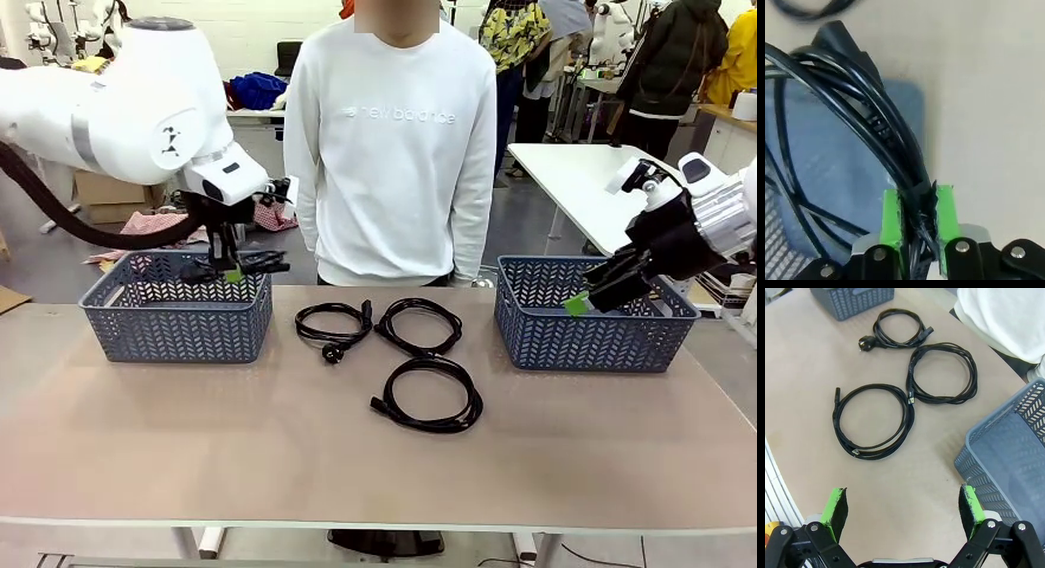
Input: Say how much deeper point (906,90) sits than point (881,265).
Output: roughly 10.1 inches
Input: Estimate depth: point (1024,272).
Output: roughly 3.7 inches
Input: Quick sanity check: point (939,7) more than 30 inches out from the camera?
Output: no
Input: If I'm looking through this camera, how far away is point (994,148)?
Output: roughly 14.3 inches
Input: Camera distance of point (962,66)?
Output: roughly 13.3 inches
